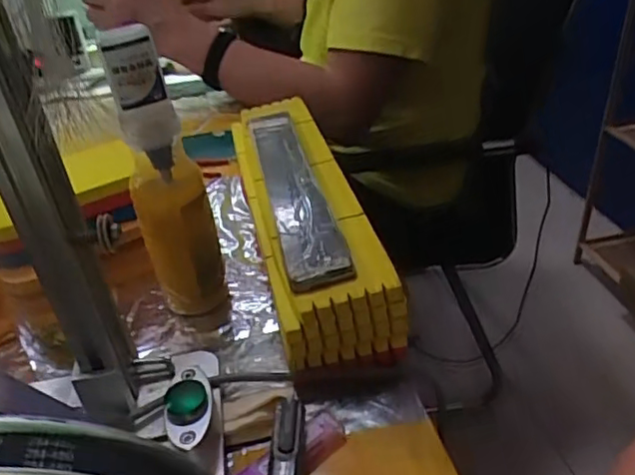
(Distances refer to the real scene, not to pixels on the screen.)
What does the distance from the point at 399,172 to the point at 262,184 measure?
511 mm

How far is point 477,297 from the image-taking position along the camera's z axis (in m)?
1.75

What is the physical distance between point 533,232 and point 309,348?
53.26 inches

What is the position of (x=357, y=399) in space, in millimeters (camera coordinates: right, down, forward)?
(26, 106, 383)

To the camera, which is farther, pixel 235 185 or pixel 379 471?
pixel 235 185

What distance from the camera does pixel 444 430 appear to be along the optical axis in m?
1.34

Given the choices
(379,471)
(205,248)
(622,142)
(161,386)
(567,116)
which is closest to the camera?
(379,471)

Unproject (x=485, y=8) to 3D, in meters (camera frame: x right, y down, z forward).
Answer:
(0.230, -0.313, 0.802)

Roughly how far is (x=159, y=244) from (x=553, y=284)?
1.56 metres

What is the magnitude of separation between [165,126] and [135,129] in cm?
2.0

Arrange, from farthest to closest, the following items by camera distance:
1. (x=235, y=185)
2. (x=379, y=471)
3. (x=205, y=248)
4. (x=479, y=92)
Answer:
(x=479, y=92)
(x=235, y=185)
(x=205, y=248)
(x=379, y=471)

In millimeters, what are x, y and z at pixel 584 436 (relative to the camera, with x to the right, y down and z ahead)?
(639, 476, 1403)

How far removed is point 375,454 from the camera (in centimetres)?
34.6

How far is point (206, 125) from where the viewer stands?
2.726 feet

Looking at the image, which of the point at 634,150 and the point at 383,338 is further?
the point at 634,150

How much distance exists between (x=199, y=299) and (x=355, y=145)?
0.53 m

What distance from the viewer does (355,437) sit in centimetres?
35.4

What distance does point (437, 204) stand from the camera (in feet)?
3.53

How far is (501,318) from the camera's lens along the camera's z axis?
1.84 metres

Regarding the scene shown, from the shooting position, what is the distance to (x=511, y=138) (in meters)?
0.93

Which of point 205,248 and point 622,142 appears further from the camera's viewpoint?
point 622,142

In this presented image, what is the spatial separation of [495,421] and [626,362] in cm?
41.6

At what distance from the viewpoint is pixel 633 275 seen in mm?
1408
